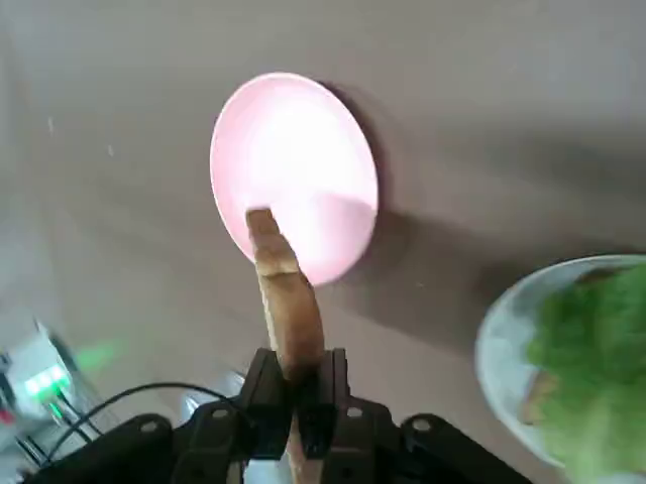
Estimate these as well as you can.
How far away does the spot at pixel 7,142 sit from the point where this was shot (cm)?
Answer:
Looks like 75.9 cm.
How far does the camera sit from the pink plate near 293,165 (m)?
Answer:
It's about 0.380 m away.
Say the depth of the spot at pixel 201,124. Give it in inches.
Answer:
The camera is 17.4 in from the spot at pixel 201,124.
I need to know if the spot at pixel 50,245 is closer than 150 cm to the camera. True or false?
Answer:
true
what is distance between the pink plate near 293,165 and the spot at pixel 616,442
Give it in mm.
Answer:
approx 329 mm
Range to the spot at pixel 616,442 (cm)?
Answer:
Depth: 25.5 cm.
